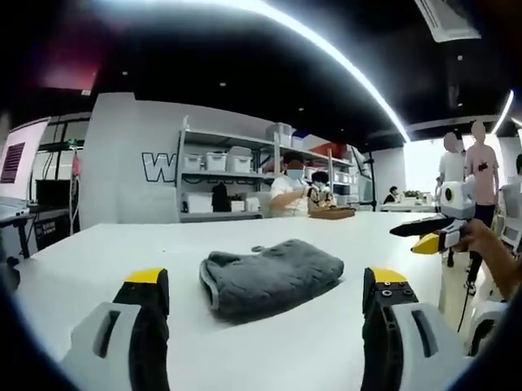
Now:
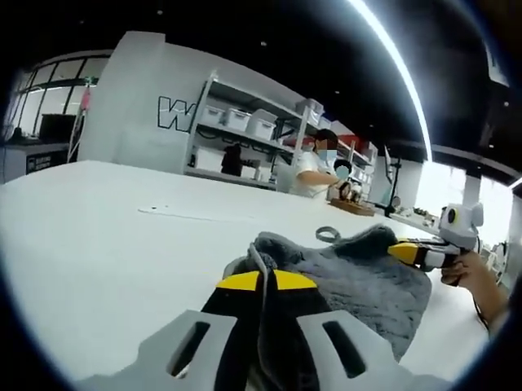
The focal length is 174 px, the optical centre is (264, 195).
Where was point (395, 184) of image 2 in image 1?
[373, 178]
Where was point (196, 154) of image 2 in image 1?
[187, 200]
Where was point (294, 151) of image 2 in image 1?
[274, 175]
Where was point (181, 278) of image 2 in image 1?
[184, 275]
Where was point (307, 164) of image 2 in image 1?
[279, 188]
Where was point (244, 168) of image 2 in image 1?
[233, 203]
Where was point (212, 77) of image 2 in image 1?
[184, 127]
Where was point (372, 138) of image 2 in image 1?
[348, 140]
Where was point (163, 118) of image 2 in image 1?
[150, 172]
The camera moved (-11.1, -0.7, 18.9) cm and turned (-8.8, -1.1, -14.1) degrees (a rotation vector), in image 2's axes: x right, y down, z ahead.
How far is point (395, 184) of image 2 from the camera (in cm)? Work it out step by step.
In image 1: (373, 178)
Lens distortion: too large to triangulate
Depth by eye: about 167.2 cm
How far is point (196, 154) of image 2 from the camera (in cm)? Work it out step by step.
In image 1: (187, 200)
Lens distortion: too large to triangulate
Depth by eye: about 204.9 cm
